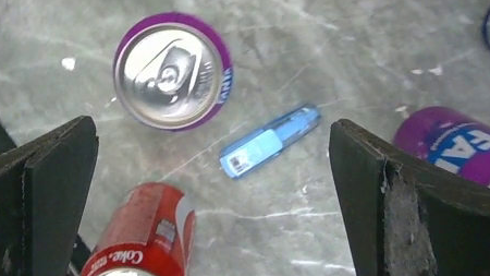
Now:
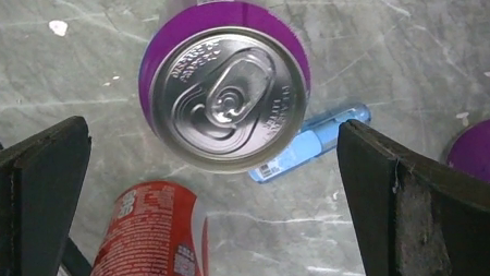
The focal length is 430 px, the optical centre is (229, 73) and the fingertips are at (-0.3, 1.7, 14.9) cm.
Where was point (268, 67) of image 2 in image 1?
[193, 49]
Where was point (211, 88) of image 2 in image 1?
[157, 68]
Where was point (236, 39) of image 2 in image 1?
[170, 33]
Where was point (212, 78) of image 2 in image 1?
[156, 61]
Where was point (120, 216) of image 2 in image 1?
[119, 207]
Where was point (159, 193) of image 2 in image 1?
[151, 189]
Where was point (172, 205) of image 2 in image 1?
[161, 196]
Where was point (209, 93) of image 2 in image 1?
[156, 71]
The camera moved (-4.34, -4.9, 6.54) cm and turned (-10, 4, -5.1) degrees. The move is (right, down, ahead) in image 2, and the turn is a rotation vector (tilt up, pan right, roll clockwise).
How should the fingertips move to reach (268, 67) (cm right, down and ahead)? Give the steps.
In image 1: (193, 49)
Lens distortion: small
Without the rotation = (193, 49) rotated by (10, -4, 5.1) degrees = (167, -33)
Disparity in x = 167 - 268 = -101 px
Pixels from centre = 167 - 229 = -62 px
Depth = (focal length * move right - pixels from centre * move ahead) / disparity = (430 * (-4.34) - (-62) * 6.54) / (-101) = (-1866.2 - (-405.48)) / (-101) = -1460.72 / (-101) = 14.5 cm
Right of the camera = (x - centre x) * depth / focal length = (268 - 229) * 14.5 / 430 = 1.3 cm
Down from the camera = (y - centre y) * depth / focal length = (67 - 73) * 14.5 / 430 = -0.2 cm
Offset = (right, down, depth) - fingertips = (1.3, -0.2, 14.5) - (-0.3, 1.7, 14.9) = (1.6, -1.9, -0.4) cm
Is that point where the fingertips would close? maybe
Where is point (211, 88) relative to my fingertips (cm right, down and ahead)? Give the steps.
In image 1: (157, 68)
Lens distortion: small
Without the rotation = (157, 68) rotated by (10, -4, 5.1) degrees = (128, -17)
Disparity in y = -17 - 88 = -105 px
Pixels from centre = -17 - 73 = -90 px
Depth = (focal length * move down - pixels from centre * move ahead) / disparity = (430 * (-4.9) - (-90) * 6.54) / (-105) = (-2107 - (-588.6)) / (-105) = -1518.4 / (-105) = 14.5 cm
Right of the camera = (x - centre x) * depth / focal length = (211 - 229) * 14.5 / 430 = -0.6 cm
Down from the camera = (y - centre y) * depth / focal length = (88 - 73) * 14.5 / 430 = 0.5 cm
Offset = (right, down, depth) - fingertips = (-0.6, 0.5, 14.5) - (-0.3, 1.7, 14.9) = (-0.3, -1.2, -0.4) cm
Is that point where the fingertips would close? maybe
